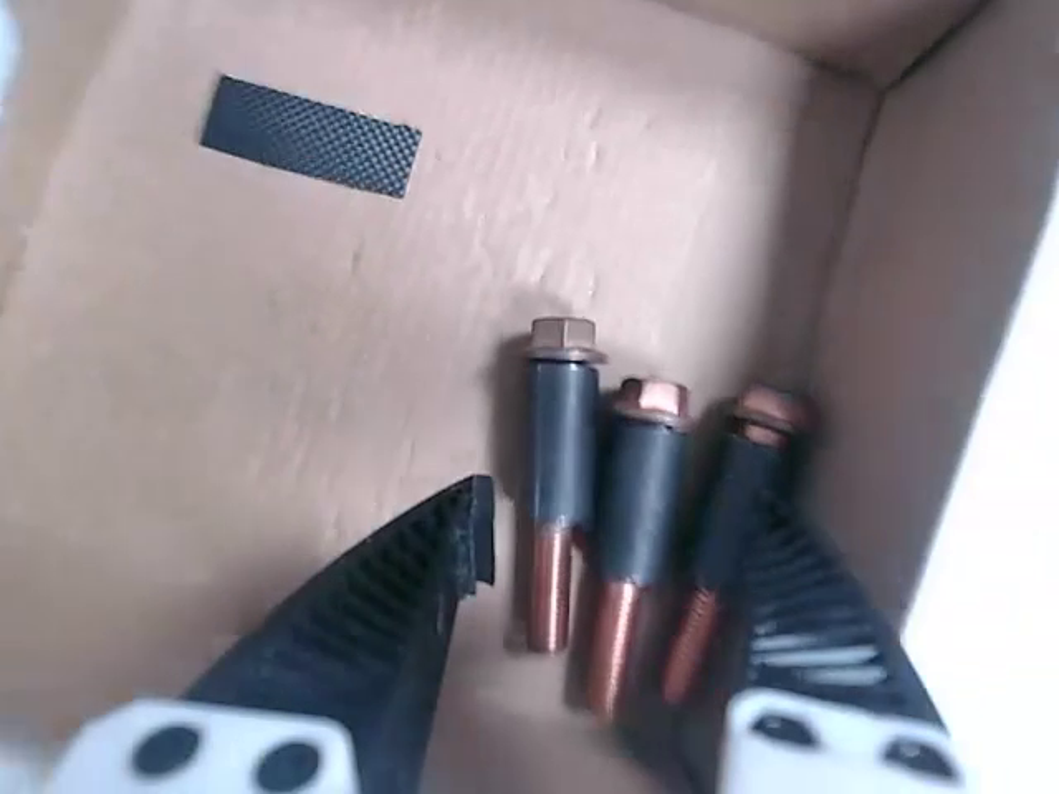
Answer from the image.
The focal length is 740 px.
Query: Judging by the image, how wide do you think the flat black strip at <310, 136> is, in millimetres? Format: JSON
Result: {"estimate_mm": 17}
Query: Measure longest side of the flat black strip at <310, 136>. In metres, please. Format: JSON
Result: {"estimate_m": 0.049}
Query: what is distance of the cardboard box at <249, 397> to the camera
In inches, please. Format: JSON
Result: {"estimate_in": 6.8}
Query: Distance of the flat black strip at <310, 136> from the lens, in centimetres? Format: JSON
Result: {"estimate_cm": 17.5}
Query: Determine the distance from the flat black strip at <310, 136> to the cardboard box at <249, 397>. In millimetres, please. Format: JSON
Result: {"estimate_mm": 63}
